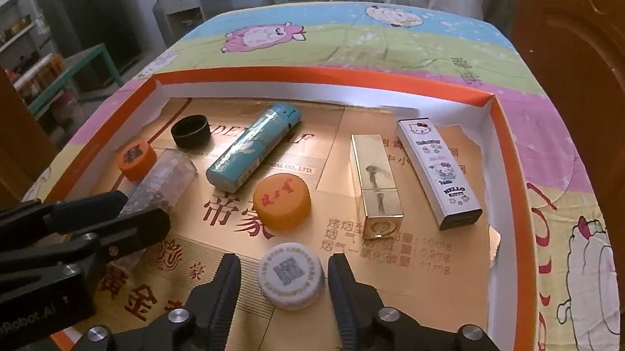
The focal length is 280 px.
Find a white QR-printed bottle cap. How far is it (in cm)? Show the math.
Location: (290, 276)
Opposite edges: (260, 286), (321, 265)
Span in pixels = √((321 - 260)² + (286 - 265)²) = 65 px
Actual span ≈ 2.8 cm
Distance = focal length · actual span / span in pixels = 280 · 2.8 / 65 = 12.1 cm
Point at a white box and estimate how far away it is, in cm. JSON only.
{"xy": [455, 206], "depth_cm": 12.5}
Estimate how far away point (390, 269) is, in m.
0.123
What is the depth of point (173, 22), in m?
1.638
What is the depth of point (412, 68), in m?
0.239
